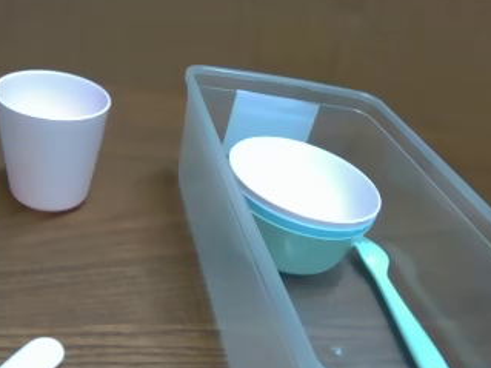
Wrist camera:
### To pick up the white cup, how wide is it across?
A. 0.103 m
B. 0.064 m
C. 0.166 m
D. 0.040 m
B.

### What is the longest measurement of the white cup?
A. 0.061 m
B. 0.101 m
B.

### distance camera the white cup
A. 0.371 m
B. 0.144 m
C. 0.231 m
A.

